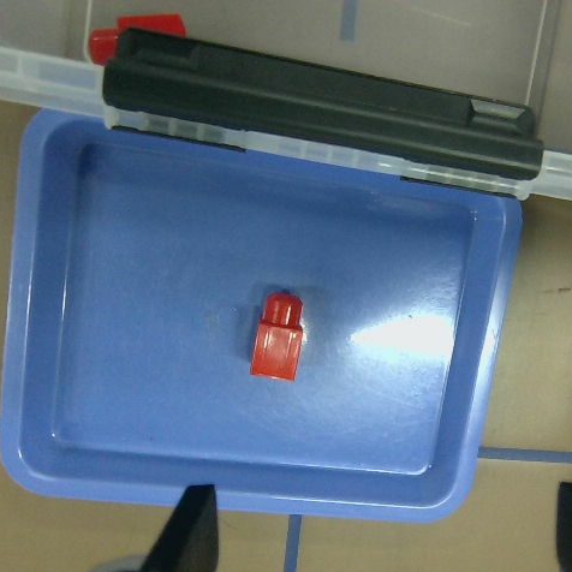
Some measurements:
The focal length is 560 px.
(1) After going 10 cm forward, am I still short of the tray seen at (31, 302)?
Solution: Yes.
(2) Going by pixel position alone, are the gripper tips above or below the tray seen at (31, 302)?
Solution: Below.
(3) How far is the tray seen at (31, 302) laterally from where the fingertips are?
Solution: 21.6 cm to the left.
